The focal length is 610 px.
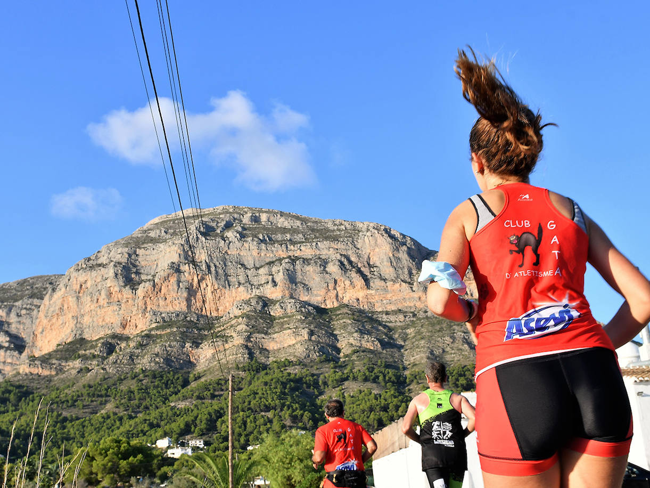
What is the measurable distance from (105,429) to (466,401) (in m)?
70.7

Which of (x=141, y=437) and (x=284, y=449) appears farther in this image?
(x=141, y=437)

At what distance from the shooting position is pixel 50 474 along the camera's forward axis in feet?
120

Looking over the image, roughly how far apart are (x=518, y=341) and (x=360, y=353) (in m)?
79.1

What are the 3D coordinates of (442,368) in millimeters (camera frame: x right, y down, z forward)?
(915, 972, 4825)

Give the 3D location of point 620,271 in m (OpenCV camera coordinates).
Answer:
(0.83, 0.08, 1.73)

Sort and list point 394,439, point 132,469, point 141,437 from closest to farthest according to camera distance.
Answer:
1. point 394,439
2. point 132,469
3. point 141,437

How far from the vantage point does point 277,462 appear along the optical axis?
2717cm

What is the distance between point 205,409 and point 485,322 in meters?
70.9

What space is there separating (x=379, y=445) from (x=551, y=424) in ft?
61.0

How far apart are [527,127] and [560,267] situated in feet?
1.46

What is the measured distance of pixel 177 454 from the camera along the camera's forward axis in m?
55.0

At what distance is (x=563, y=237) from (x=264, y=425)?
67.0 metres

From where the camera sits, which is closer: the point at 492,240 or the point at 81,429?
the point at 492,240

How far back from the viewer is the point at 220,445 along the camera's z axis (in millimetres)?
58121

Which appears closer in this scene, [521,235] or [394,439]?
[521,235]

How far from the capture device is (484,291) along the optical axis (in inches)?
65.1

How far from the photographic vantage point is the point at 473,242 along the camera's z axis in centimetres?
168

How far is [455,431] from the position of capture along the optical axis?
4599 mm

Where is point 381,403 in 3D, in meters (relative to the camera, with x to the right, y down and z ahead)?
(5.88, 16.41, 63.61)

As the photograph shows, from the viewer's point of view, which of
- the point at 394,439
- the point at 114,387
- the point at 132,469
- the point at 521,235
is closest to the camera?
the point at 521,235

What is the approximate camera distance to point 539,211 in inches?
66.9

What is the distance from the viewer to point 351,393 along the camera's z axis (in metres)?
68.3
